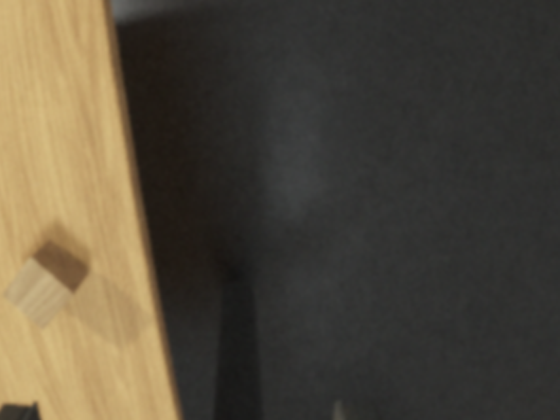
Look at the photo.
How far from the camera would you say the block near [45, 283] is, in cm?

36.8 centimeters or so.

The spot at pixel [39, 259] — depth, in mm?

The depth is 369 millimeters.

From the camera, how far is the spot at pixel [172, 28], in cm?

Maybe 114.2 centimeters.

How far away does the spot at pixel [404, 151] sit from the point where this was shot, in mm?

Its depth is about 1264 millimeters.

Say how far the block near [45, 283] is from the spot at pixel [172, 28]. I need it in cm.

My estimate is 92.3 centimeters.

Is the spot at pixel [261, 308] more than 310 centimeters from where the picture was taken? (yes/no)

No

